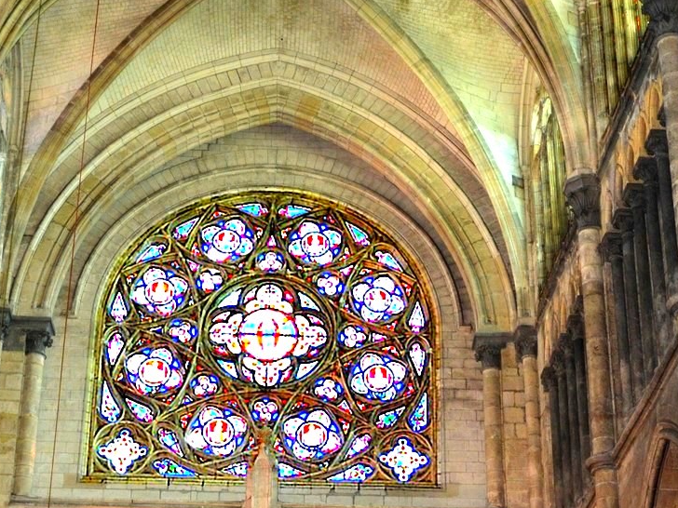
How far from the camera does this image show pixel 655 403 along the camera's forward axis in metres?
17.1

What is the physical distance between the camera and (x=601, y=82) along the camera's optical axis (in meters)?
20.4

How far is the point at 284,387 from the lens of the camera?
84.3ft

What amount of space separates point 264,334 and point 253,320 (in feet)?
0.95

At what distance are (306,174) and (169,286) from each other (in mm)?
3003

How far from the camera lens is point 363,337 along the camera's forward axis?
1035 inches

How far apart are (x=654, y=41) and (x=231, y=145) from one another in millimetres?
11864

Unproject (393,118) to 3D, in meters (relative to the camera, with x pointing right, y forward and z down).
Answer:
(0.88, 26.79, -2.18)

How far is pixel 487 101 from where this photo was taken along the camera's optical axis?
25440mm

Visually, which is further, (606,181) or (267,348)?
(267,348)

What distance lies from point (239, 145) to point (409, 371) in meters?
4.90

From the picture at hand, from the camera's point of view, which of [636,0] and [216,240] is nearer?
[636,0]

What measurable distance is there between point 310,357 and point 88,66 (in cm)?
558

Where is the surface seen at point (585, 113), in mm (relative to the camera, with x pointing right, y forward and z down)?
(3116, 20891, -1782)

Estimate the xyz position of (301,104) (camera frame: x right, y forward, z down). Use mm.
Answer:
(-608, 27304, -2440)

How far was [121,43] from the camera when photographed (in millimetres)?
25268

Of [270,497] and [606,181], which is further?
[270,497]

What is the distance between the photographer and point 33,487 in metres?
24.2

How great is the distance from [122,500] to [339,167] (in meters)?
6.86

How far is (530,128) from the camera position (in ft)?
81.3

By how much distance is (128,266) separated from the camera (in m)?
26.7
